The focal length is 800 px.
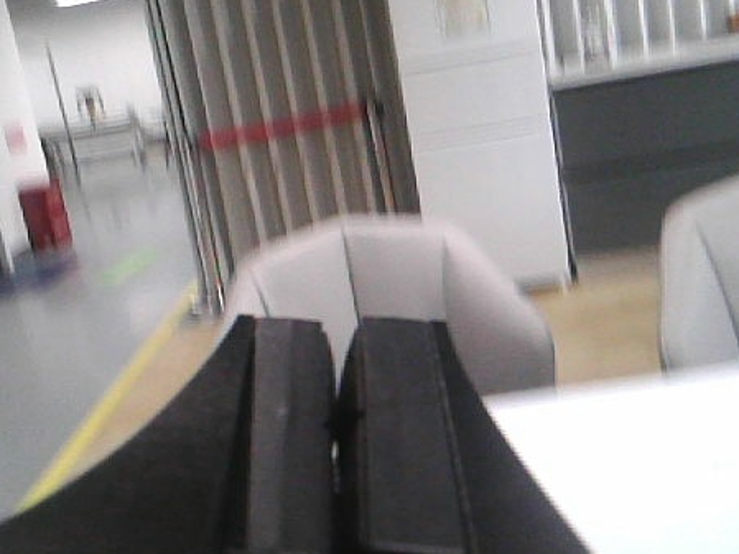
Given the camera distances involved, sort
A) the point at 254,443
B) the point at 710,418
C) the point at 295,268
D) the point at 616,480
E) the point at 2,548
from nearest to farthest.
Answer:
the point at 2,548 → the point at 254,443 → the point at 616,480 → the point at 710,418 → the point at 295,268

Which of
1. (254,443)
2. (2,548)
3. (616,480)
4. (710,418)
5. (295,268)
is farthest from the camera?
(295,268)

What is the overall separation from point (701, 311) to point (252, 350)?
1.065 meters

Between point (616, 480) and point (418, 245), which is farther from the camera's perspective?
point (418, 245)

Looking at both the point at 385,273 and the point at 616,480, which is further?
the point at 385,273

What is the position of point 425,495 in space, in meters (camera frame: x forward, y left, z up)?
(0.081, -0.005, -0.021)

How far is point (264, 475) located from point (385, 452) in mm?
13

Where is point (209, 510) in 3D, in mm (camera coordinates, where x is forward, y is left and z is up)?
(73, 14, -20)

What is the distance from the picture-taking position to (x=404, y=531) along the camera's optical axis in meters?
0.076

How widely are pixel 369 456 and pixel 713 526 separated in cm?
69.8

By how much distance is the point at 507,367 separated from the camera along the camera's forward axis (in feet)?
3.790

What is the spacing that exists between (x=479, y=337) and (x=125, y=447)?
110.8 centimetres

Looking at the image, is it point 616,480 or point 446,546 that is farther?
point 616,480

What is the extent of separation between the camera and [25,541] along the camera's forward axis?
0.068 meters

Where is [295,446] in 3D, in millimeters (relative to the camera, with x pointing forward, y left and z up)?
(89, 8, -18)

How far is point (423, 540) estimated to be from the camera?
2.97 inches

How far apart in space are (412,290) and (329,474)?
113.2 centimetres

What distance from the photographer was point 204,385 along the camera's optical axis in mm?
95

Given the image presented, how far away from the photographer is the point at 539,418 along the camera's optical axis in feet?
2.981

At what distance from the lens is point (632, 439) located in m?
0.841

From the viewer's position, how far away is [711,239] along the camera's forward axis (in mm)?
1109

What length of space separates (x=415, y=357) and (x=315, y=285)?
3.665ft

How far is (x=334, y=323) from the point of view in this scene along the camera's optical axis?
122.6cm
